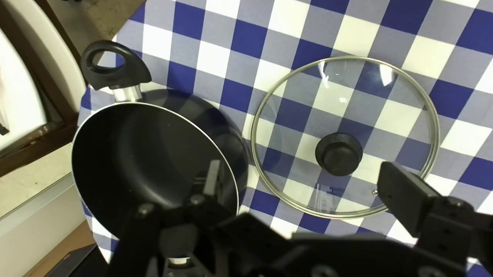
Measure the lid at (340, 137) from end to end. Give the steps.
True span ~ 25.0 cm
Opposite edges: (252, 149), (438, 124)
Span in the image = sqrt((438 - 252)**2 + (149 - 124)**2) = 188 px
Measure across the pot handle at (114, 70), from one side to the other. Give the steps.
True span ~ 5.5 cm
Opposite edges: (106, 86), (127, 47)
Span in the image = sqrt((127 - 106)**2 + (86 - 47)**2) = 44 px
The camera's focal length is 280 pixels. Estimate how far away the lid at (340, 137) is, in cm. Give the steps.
Depth = focal length * true span / span in the image = 280 * 25.0 / 188 = 37.2 cm
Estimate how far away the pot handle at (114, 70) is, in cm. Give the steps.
Depth = focal length * true span / span in the image = 280 * 5.5 / 44 = 35.0 cm
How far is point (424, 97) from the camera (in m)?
0.352
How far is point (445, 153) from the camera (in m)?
0.375
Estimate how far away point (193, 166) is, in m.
0.479
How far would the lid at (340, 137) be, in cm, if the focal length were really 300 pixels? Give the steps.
Depth = focal length * true span / span in the image = 300 * 25.0 / 188 = 39.9 cm
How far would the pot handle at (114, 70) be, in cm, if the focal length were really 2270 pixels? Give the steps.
Depth = focal length * true span / span in the image = 2270 * 5.5 / 44 = 283.8 cm
